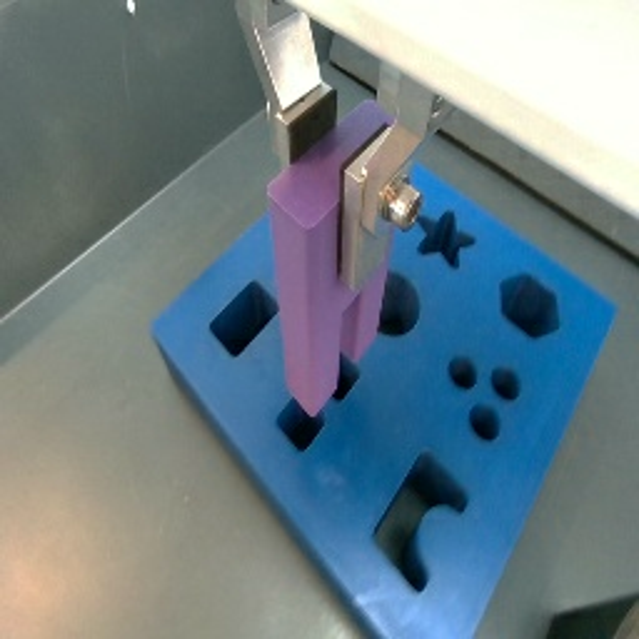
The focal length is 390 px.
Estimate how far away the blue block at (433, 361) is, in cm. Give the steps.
Actual size ≈ 23.0 cm
Edges: (278, 510), (543, 257)
Size in the image = √((543 − 278)² + (510 − 257)²) = 366 px
Depth = focal length × actual size / size in the image = 390 × 23.0 / 366 = 24.5 cm
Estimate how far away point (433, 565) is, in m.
0.196
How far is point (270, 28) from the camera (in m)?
0.112
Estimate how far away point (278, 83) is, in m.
0.118
